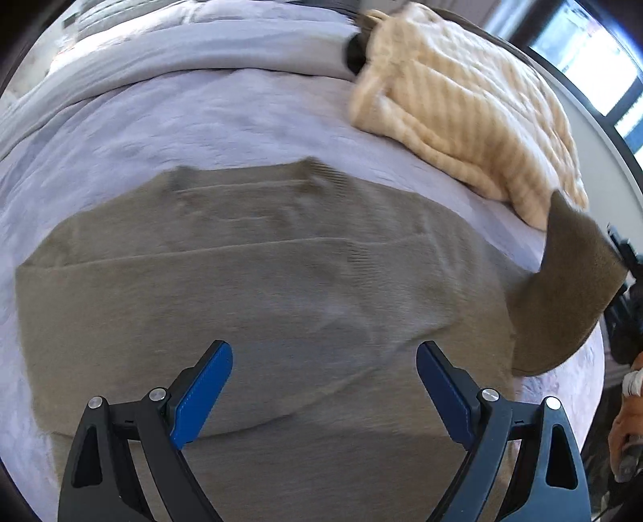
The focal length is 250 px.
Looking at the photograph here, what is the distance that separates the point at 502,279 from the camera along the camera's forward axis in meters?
0.221

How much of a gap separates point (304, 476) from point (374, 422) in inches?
2.23

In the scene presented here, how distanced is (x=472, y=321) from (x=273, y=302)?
167mm

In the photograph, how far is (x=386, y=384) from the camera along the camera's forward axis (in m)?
0.147

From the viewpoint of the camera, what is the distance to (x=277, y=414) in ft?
0.413

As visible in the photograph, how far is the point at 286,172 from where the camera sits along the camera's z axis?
0.676ft

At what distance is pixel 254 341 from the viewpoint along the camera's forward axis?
0.469 ft

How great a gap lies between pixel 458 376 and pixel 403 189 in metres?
0.202

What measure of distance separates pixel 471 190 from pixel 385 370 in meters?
0.276

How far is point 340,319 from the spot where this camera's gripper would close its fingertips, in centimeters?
3.4

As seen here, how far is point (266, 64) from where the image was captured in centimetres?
29.6

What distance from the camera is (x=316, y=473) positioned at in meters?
0.112

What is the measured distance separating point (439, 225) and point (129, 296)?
272mm

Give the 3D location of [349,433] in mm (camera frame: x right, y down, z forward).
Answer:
(16, 100, 128)

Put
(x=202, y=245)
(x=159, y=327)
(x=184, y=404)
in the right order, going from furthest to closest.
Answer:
(x=202, y=245), (x=159, y=327), (x=184, y=404)

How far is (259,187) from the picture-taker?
0.194 metres

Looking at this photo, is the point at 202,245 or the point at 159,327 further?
the point at 202,245

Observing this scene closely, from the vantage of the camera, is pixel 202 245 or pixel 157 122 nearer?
pixel 202 245

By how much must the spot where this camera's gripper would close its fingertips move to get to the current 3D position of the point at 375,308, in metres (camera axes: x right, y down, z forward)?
(0.037, -0.009, 0.040)

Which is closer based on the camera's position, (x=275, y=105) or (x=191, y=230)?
(x=191, y=230)

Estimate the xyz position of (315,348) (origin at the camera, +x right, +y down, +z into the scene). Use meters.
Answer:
(-0.004, 0.048, 0.149)

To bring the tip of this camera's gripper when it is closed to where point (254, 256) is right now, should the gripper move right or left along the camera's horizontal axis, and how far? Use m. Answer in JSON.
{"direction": "left", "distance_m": 0.047}

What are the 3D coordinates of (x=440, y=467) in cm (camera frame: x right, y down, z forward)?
(8.6, 14.3, 12.3)

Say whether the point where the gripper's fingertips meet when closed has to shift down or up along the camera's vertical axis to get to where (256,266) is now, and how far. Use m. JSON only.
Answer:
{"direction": "up", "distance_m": 0.038}

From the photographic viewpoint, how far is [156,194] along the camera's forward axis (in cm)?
16.8

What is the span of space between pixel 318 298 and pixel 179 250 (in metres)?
0.106

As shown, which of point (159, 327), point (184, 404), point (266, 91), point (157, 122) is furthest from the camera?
point (266, 91)
